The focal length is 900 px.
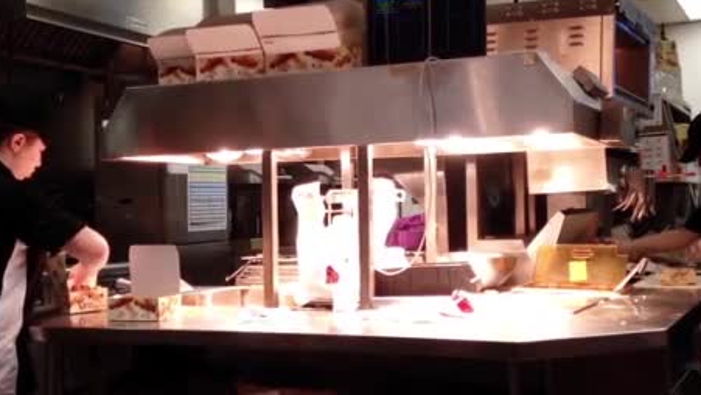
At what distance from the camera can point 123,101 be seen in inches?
92.7

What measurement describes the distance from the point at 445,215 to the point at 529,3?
0.84 meters

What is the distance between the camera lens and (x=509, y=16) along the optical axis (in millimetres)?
3115

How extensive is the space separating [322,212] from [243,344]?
1.84 feet

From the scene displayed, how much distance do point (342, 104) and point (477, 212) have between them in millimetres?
1218

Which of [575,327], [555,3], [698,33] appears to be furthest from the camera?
[698,33]

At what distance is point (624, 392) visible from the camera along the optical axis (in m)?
2.18

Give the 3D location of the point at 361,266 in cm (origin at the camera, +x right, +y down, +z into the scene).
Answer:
(3, 17, 223)

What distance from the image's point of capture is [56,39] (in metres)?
4.38

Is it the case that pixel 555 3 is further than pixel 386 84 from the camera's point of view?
Yes

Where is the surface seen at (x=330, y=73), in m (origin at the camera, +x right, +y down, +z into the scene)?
(-0.05, -0.30, 2.16)

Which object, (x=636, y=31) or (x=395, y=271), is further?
(x=636, y=31)

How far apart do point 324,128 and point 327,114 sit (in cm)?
3

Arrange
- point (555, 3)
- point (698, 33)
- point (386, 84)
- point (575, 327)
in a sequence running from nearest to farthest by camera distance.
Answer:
1. point (575, 327)
2. point (386, 84)
3. point (555, 3)
4. point (698, 33)

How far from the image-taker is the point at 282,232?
5.29 meters

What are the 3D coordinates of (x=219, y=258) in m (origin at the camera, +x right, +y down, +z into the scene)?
(-0.78, 0.37, 5.36)

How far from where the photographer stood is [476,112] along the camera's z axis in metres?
2.03

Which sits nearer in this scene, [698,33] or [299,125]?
[299,125]

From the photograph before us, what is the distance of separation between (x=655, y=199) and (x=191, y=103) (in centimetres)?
440

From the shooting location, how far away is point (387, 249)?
2.52 m

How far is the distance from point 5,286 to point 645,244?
261 centimetres

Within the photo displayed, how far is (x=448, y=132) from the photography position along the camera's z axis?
6.77 ft

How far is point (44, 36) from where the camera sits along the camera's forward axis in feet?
14.1
